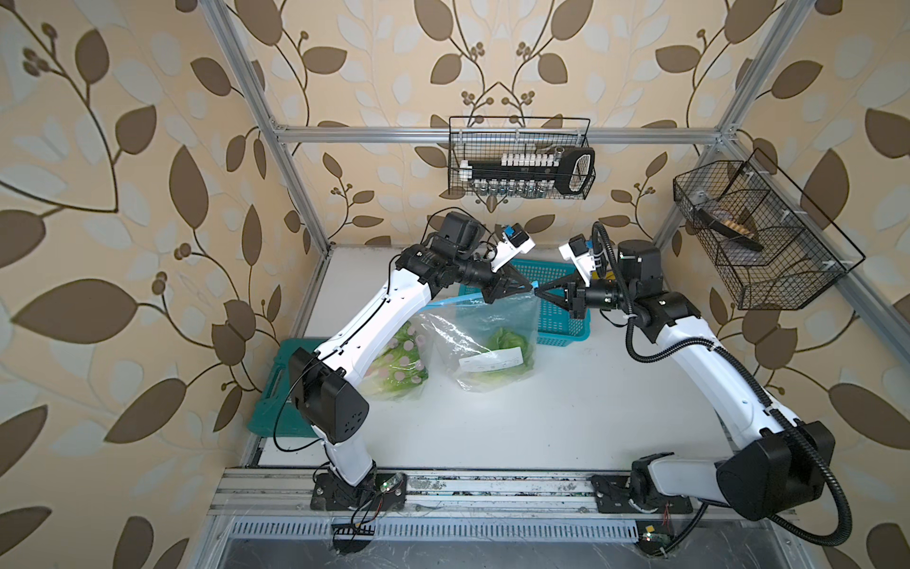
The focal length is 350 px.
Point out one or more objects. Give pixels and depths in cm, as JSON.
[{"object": "dark tool in basket", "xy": [746, 241], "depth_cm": 76.1}]
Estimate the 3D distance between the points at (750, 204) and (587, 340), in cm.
48.5
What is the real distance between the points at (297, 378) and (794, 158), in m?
1.035
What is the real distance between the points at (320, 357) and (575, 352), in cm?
70.9
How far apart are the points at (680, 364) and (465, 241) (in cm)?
38.5
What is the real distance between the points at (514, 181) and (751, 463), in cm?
69.8
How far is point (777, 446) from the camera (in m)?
0.392
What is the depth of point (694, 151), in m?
0.982
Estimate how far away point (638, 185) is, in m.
1.075
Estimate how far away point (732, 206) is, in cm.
86.6
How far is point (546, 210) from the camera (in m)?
1.147
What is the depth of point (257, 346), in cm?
90.3
